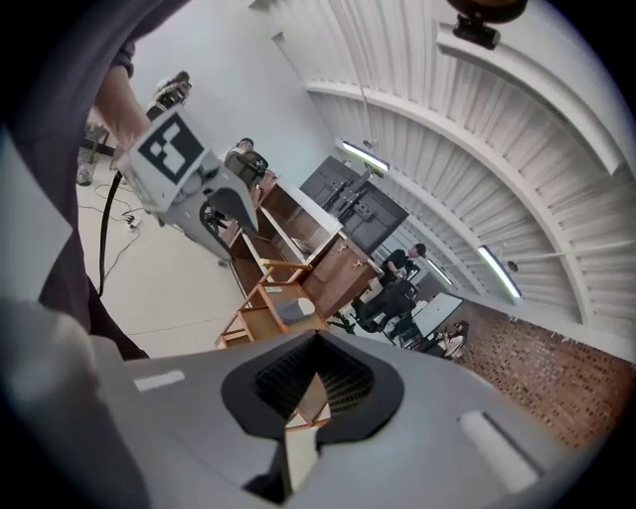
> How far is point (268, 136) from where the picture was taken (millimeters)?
2285 millimeters
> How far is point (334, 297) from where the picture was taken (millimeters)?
819 millimeters
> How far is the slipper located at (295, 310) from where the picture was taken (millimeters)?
618 millimeters
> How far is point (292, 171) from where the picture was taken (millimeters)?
3175 millimeters
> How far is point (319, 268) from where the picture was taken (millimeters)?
878 millimeters
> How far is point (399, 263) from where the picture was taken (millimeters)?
2148 millimeters
